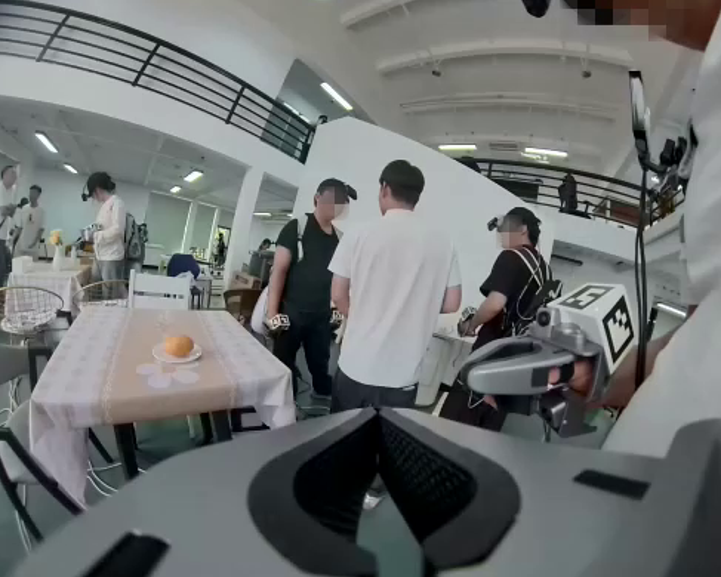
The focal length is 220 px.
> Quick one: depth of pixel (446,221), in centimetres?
245.6 cm
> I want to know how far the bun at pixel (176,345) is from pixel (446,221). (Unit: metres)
2.636 m
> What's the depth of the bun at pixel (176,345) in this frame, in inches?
21.6 in
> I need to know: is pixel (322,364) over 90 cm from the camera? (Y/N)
Y
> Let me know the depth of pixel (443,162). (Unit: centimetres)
247.3 cm
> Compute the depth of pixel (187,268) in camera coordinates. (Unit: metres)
2.565 m
